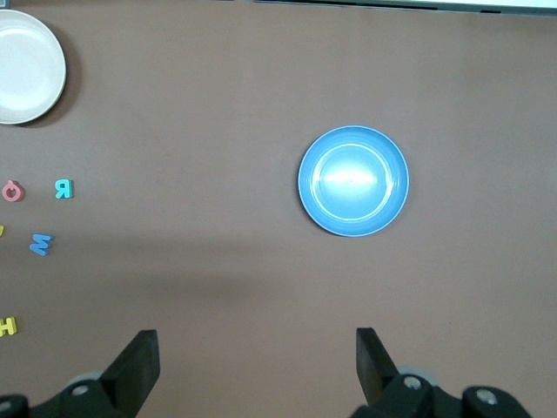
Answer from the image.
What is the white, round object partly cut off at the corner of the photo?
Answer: A white plate
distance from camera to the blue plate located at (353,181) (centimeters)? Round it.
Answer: 61 cm
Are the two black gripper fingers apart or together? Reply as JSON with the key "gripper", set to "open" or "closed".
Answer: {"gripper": "open"}
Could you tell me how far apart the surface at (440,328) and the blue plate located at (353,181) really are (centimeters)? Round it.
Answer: 32 cm
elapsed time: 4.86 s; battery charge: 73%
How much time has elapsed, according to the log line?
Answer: 4.86 s
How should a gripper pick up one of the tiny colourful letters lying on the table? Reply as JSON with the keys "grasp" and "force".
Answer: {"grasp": "pinch it by its opposite edges, close to the table surface", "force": "gentle"}
